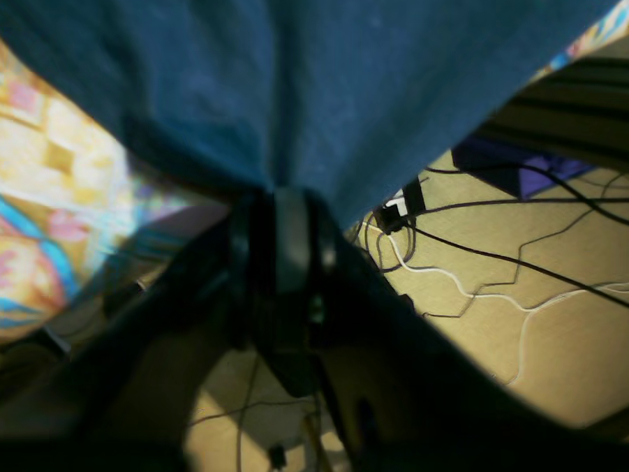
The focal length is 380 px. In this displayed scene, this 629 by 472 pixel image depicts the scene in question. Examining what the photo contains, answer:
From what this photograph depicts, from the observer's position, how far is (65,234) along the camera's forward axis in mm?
108

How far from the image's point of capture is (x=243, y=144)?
4.17 inches

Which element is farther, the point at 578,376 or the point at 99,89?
the point at 578,376

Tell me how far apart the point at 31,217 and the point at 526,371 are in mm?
1709

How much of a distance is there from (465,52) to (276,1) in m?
0.058

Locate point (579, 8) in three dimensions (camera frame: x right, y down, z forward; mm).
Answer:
(77, -66, 117)

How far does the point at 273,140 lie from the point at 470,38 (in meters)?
0.065

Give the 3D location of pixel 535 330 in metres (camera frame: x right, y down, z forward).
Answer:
(0.765, 0.331, 1.396)

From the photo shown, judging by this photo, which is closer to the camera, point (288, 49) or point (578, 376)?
point (288, 49)

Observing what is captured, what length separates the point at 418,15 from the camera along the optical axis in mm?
108

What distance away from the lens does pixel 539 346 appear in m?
1.438

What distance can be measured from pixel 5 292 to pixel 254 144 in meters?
0.091

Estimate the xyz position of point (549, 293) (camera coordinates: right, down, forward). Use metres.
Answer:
(0.777, 0.192, 1.335)

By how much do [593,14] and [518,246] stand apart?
1230mm

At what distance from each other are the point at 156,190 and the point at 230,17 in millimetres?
52

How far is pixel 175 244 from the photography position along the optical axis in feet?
0.390

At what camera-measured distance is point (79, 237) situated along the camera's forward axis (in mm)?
109

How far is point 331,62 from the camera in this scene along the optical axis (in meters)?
0.105

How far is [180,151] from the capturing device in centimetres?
10.0

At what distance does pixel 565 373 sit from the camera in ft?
5.037

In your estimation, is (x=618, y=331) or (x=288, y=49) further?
(x=618, y=331)
